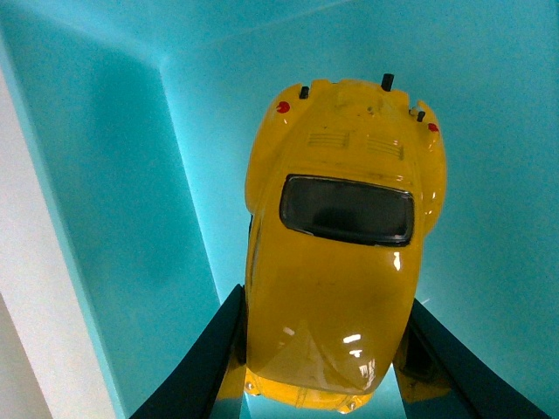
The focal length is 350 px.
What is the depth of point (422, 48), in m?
0.188
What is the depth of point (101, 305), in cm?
14.4
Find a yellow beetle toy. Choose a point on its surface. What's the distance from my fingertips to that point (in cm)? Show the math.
Where the fingertips would meet: pixel (309, 288), depth ≈ 10.2 cm
Yellow beetle toy: pixel (341, 236), depth ≈ 6.8 cm
Forward = object depth − fingertip depth = 6.8 − 10.2 = -3.4 cm
Right of the fingertips ≈ 0.3 cm
Down from the fingertips ≈ -1.7 cm
Straight-line distance = √(forward² + right² + down²) = √((-3.4)² + 0.3² + (-1.7)²) = 3.8 cm
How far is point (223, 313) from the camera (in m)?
0.077
